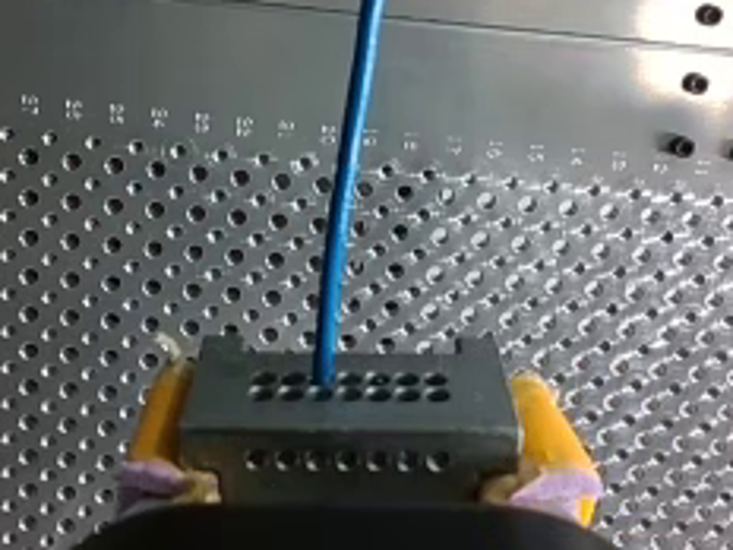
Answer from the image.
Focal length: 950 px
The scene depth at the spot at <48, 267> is 46 cm.
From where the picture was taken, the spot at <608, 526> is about 52 cm away.
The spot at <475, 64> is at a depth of 44 cm.
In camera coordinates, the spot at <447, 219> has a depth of 46 cm.
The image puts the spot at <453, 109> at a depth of 45 cm.
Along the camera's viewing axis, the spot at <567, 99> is 45 cm out.
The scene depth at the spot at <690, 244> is 47 cm.
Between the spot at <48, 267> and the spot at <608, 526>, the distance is 33 cm.
